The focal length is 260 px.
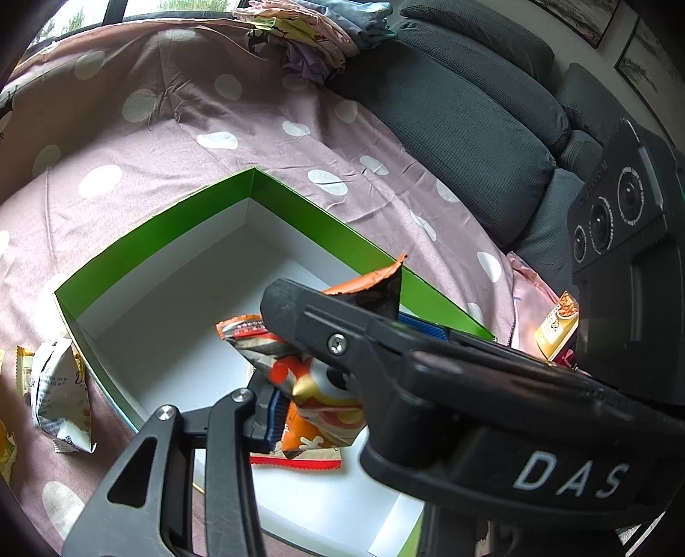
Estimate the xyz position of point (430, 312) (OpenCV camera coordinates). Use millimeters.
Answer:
(75, 28, 217)

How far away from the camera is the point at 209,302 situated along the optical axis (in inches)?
7.83

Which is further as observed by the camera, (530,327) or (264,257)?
(530,327)

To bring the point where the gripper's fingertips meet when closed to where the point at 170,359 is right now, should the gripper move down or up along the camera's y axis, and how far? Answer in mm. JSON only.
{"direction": "down", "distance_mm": 24}

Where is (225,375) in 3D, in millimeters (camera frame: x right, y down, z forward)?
(-87, 70, 170)

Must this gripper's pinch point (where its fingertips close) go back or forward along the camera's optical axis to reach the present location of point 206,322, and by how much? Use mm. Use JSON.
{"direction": "forward", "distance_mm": 57}

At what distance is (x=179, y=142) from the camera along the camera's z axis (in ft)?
0.988

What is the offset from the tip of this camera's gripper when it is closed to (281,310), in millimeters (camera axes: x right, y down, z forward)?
(-19, -25, -50)

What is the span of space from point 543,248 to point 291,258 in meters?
0.673

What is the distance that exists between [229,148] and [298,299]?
0.368 m

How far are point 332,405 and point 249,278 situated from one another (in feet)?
0.562

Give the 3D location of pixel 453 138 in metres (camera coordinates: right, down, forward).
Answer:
(0.267, -0.345, 0.532)

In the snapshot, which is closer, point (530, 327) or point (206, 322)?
point (206, 322)

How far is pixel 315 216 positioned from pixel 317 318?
162 mm

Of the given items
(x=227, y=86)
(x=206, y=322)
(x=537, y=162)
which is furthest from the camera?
(x=537, y=162)

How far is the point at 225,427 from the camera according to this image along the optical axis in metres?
0.061

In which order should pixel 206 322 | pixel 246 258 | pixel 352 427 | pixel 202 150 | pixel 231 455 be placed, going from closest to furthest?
pixel 231 455, pixel 352 427, pixel 206 322, pixel 246 258, pixel 202 150

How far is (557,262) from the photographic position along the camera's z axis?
548 mm

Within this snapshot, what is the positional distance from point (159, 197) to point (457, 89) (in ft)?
2.398

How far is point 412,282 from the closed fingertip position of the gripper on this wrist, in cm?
10.2

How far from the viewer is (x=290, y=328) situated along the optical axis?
0.077 meters

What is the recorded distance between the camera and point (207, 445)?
53mm

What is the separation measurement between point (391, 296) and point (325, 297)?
1.68 inches

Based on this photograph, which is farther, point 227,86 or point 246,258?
point 227,86

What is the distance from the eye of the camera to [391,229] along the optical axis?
0.385 m

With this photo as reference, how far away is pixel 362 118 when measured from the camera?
1.804 ft

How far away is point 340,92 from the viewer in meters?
0.574
